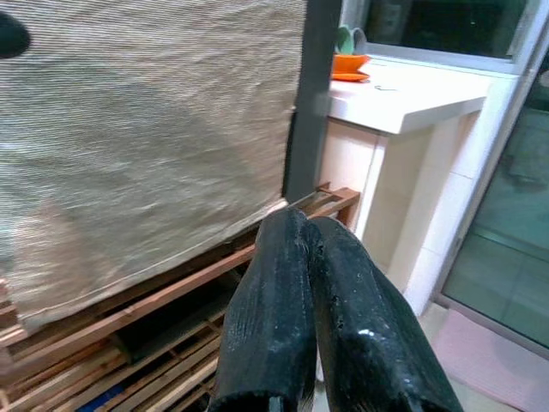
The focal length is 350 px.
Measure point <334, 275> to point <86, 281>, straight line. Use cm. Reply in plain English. The 3D distance between point <334, 275> and point <86, 281> comes to 30.5 centimeters.
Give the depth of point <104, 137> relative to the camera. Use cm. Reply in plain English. The camera is separated from point <104, 137> by 27.6 centimeters.
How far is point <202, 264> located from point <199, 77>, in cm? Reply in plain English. Measured in 3D, the distance from point <202, 264> to point <199, 77> is 22.2 centimeters.
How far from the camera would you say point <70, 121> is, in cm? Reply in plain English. Looking through the camera, point <70, 121> is about 25.7 centimeters away.
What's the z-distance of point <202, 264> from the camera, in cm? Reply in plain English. The camera sees point <202, 264> at a depth of 42.9 centimeters.
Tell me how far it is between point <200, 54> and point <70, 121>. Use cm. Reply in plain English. Measured in 3D, the distance from point <200, 54> to point <70, 121> is 12.5 centimeters.
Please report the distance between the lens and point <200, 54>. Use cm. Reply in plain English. The distance from the camera to point <200, 54> comes out to 31.2 centimeters.
